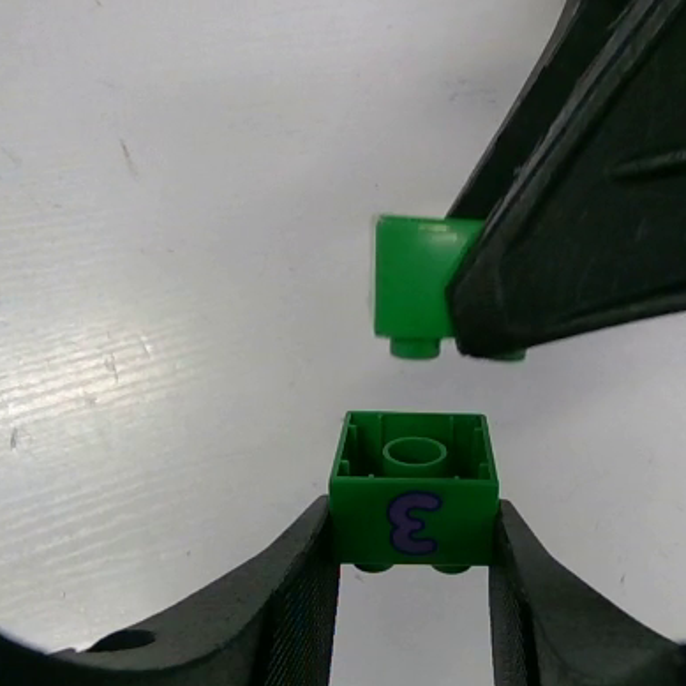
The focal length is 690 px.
Query: Would a 5 centimeters slot accommodate the green lego brick at [413, 484] widthwise? (Y/N)
Result: Y.
Query: Report the depth value at the green lego brick at [413, 484]. Use cm.
Result: 12.8 centimeters.
